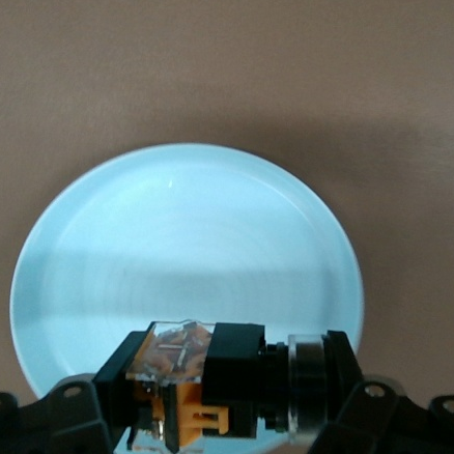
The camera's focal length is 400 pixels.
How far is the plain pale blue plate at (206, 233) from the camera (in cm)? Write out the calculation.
Physical size ≈ 17.0 cm
Opposite edges: (13, 284), (344, 234)
Size in the image = √((344 − 13)² + (284 − 234)²) = 335 px
Distance = focal length × physical size ÷ size in the image = 400 × 17.0 ÷ 335 = 20.3 cm
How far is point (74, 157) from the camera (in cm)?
20.9
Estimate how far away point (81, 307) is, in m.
0.218
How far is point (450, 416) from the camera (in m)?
0.099
